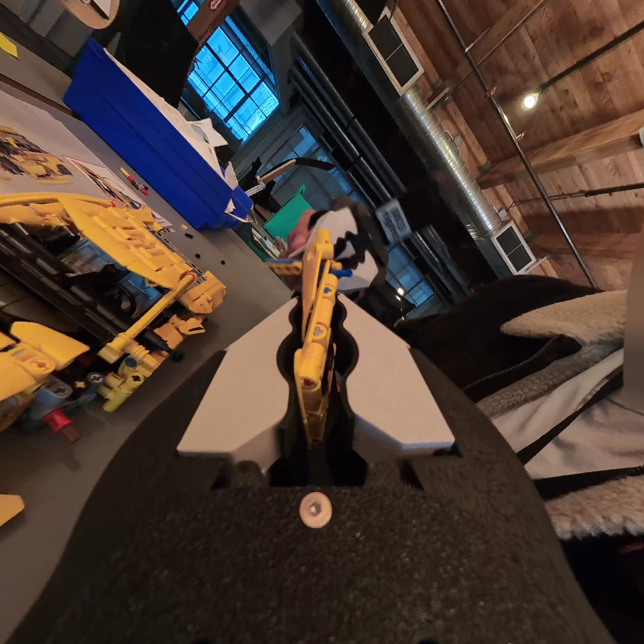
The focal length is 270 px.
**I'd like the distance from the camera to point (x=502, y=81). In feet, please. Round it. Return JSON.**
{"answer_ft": 9}

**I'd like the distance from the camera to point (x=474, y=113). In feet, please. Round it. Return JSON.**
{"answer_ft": 11}

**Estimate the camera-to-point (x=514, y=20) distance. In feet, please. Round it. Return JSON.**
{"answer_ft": 7}

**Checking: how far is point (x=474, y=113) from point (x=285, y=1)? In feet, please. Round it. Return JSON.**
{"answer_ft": 10}

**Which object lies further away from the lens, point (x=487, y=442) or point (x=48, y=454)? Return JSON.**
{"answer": "point (x=48, y=454)"}

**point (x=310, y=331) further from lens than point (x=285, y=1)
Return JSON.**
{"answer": false}

